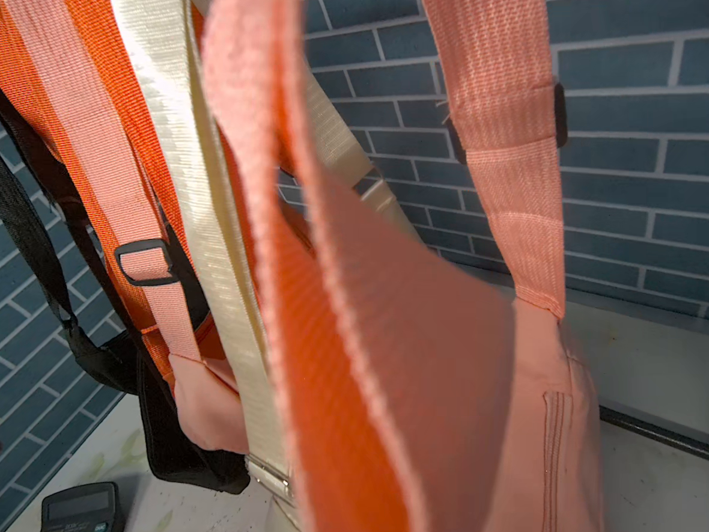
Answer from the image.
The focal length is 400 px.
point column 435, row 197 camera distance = 57.1 cm
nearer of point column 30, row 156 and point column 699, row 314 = point column 30, row 156
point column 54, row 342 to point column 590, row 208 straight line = 80.3 cm
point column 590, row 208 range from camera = 44.7 cm
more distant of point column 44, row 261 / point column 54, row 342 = point column 54, row 342
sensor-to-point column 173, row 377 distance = 33.8 cm
